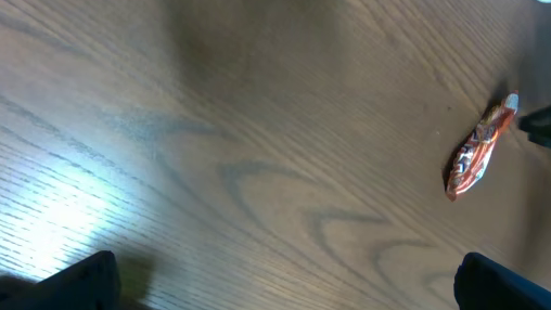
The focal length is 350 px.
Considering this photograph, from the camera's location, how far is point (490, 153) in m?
0.452

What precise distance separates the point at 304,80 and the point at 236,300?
9.58 inches

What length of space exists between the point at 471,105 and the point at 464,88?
26 millimetres

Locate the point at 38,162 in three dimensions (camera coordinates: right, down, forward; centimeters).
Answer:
(-19.8, 0.6, 29.8)

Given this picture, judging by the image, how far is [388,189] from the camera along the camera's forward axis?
42.5cm

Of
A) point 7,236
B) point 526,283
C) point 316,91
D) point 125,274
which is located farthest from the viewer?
point 316,91

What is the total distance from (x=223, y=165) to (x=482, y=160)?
0.332 meters

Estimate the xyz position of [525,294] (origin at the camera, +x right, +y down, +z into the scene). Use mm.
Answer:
(50, 28, 69)

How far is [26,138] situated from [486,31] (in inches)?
20.67

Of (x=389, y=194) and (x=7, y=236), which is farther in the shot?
(x=389, y=194)

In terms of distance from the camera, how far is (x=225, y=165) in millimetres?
352

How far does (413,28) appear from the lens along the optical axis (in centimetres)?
40.6

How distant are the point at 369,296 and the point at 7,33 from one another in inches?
17.90

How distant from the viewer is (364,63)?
390 millimetres

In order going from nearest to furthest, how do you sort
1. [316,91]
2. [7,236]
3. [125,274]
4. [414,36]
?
1. [7,236]
2. [125,274]
3. [316,91]
4. [414,36]

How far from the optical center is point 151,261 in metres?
0.341

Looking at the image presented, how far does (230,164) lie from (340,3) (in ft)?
0.676

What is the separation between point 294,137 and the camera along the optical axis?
0.373 metres

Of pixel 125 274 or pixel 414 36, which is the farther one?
pixel 414 36

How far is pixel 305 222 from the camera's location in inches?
15.44

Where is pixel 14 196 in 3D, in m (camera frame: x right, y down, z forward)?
(-0.216, 0.034, 0.296)

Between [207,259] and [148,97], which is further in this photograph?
[207,259]

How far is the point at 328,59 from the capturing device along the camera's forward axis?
14.74 inches
